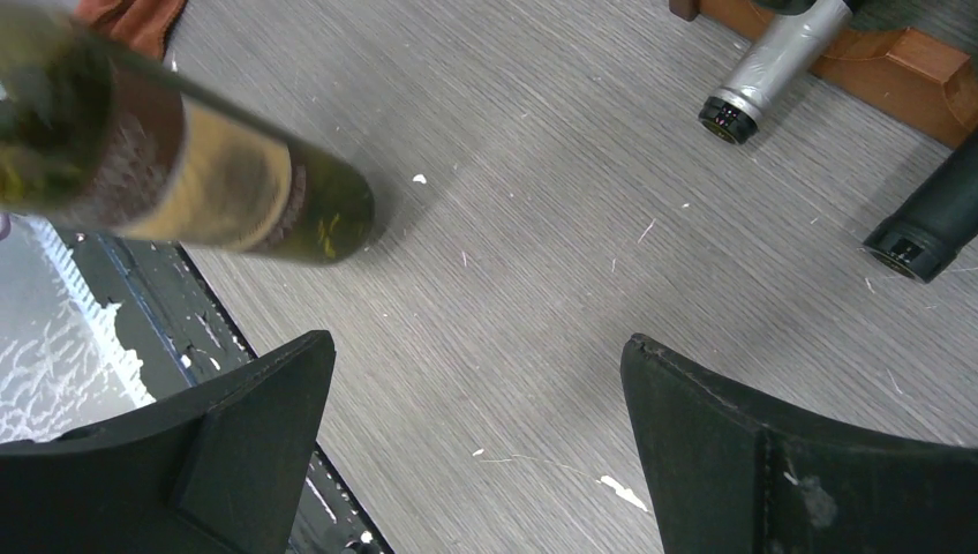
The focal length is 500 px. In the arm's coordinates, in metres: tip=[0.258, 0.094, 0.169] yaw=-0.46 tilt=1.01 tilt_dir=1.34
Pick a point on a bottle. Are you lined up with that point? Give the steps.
Bottle: pixel (141, 161)
Going straight down, the gripper lands at: (568, 335)
Offset right in the picture ≈ -0.131 m
Offset up in the picture ≈ 0.068 m
Picture right, in the arm's axes = (cos(yaw), sin(yaw)) = (cos(-0.46), sin(-0.46)) = (0.896, -0.444)
Picture up, in the arm's axes = (-sin(yaw), cos(yaw)) = (0.444, 0.896)
Move = offset right * picture right + offset up * picture up = -0.131 * (0.896, -0.444) + 0.068 * (0.444, 0.896) = (-0.087, 0.119) m
Target = tip + move = (0.258, 0.094) + (-0.087, 0.119) = (0.171, 0.213) m
Length of the move = sqrt((-0.087)^2 + 0.119^2) = 0.147 m
Lined up (within 0.02 m)? 0.147 >= 0.02, so no
